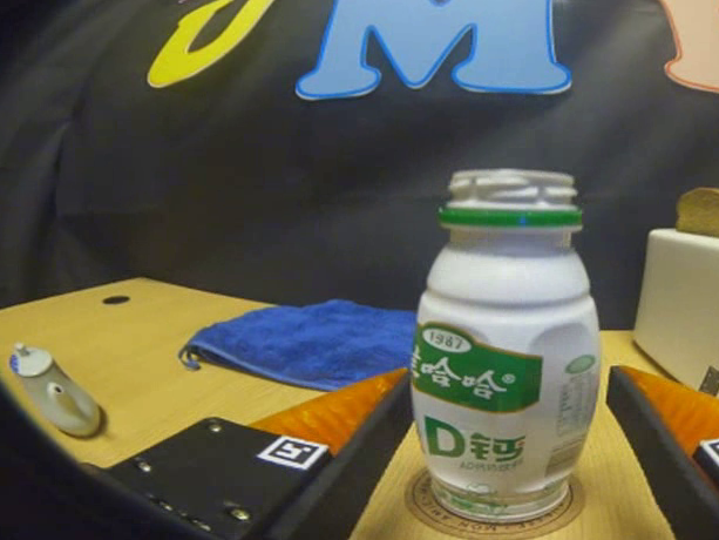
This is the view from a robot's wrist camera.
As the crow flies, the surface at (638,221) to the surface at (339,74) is 0.430 m.
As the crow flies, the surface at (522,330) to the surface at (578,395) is 0.034 m.
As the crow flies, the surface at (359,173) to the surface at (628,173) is 0.318 m.
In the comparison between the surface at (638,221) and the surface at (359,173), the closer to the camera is the surface at (638,221).
